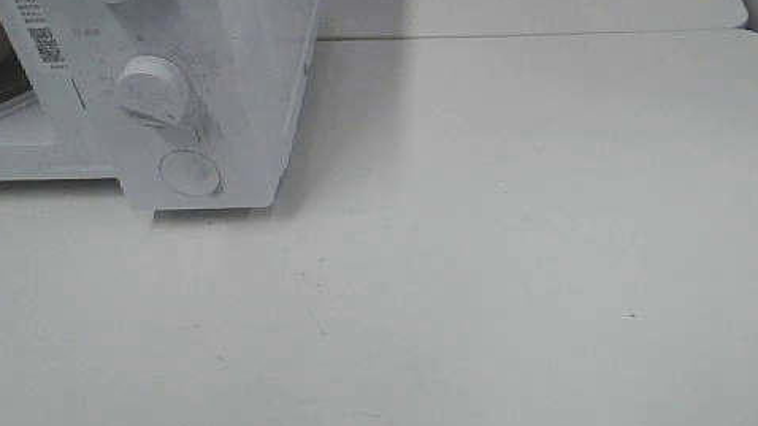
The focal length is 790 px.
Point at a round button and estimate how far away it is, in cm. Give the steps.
Position in the image: (189, 174)
Opposite edges: (162, 174), (219, 174)
Size in pixels = 219 - 162 = 57 px
Actual size: about 3.5 cm
Distance = focal length * actual size / size in pixels = 790 * 3.5 / 57 = 48.5 cm
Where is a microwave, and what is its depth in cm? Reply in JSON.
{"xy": [157, 84], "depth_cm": 43.8}
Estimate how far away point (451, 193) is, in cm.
56.0
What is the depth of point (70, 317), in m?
0.485
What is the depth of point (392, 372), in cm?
45.3
